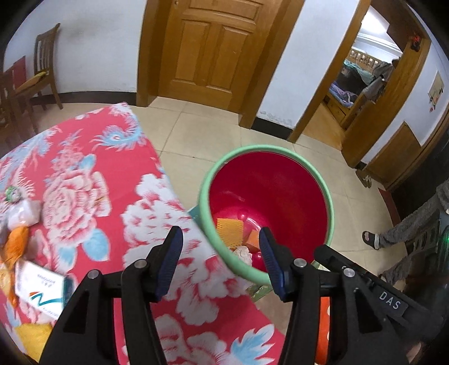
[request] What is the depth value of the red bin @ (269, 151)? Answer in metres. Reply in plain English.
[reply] Relative to the camera, the red bin @ (269, 151) sits at a depth of 0.319 m.
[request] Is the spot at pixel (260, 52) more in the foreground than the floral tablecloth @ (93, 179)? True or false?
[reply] False
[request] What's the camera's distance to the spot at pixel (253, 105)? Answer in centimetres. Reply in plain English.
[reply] The estimated depth of the spot at pixel (253, 105) from the camera is 119.0 cm.
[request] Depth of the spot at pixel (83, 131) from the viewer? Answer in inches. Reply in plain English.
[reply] Relative to the camera, the spot at pixel (83, 131) sits at a depth of 8.8 in.
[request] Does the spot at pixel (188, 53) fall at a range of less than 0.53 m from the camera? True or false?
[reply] False
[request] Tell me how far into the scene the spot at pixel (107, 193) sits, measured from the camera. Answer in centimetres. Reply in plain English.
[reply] Along the camera's viewing axis, the spot at pixel (107, 193) is 17.7 cm out.
